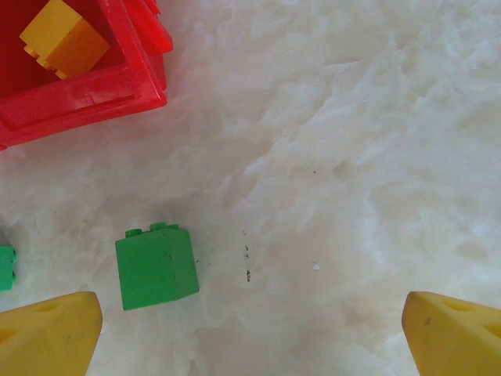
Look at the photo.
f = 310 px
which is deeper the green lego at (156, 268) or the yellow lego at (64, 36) yellow lego
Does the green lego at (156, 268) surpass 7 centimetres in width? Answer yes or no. no
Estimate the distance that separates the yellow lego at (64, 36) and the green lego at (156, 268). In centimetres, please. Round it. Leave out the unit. 17
